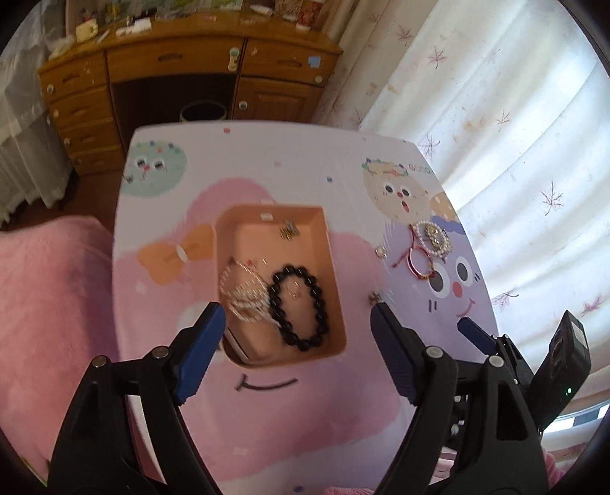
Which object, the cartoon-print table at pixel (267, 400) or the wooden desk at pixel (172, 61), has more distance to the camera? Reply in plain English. It would be the wooden desk.
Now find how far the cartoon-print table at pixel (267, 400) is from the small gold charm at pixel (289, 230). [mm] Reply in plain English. Looks like 210 millimetres.
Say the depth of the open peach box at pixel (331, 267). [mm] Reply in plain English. Around 258 millimetres.
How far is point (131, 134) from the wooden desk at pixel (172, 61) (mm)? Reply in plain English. Just about 434 millimetres.
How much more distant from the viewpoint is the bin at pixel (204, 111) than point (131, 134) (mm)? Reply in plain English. Around 207 millimetres deeper.
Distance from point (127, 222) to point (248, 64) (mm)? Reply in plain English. That's roughly 692 millimetres.
